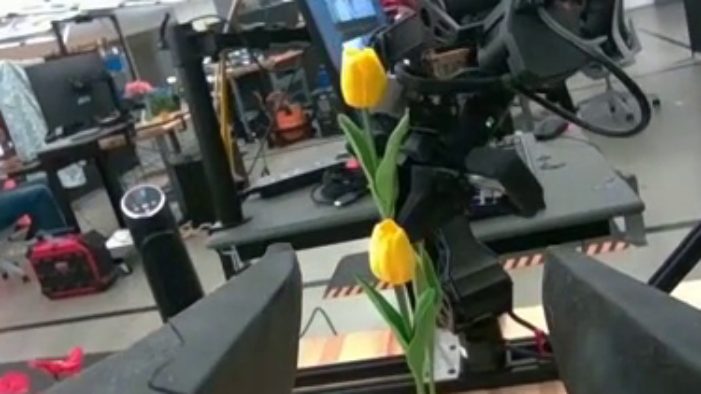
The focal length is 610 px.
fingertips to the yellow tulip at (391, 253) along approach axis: 29.8 cm.
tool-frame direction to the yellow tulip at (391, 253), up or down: Down.
